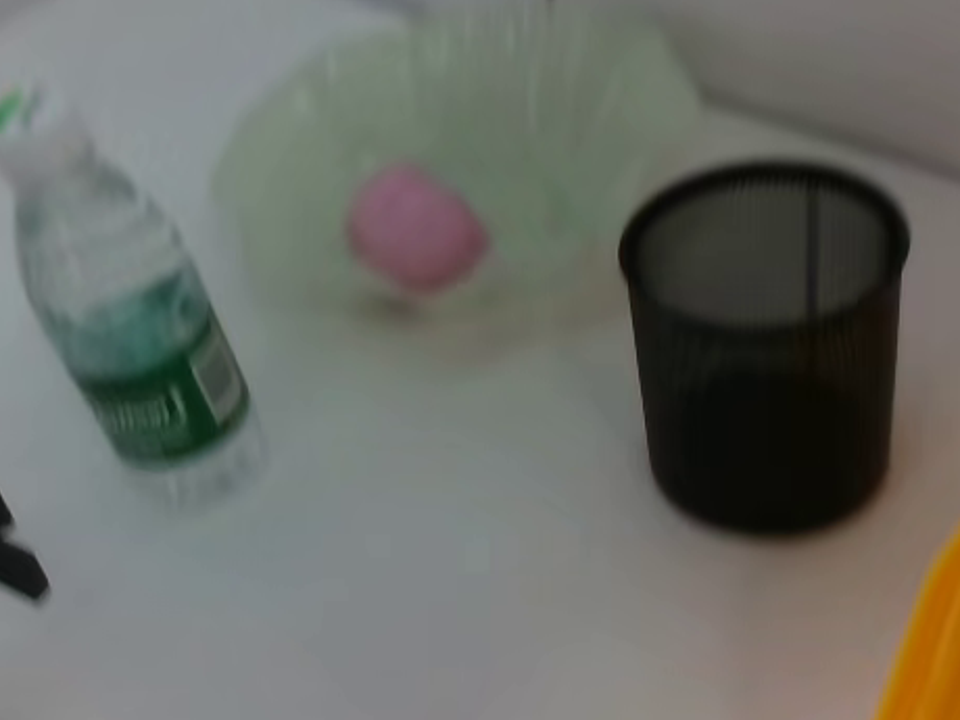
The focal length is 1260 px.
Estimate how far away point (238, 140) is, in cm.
59.8
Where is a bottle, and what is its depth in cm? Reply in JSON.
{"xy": [126, 314], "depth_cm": 43.6}
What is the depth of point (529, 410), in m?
0.495
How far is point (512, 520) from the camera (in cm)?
45.6
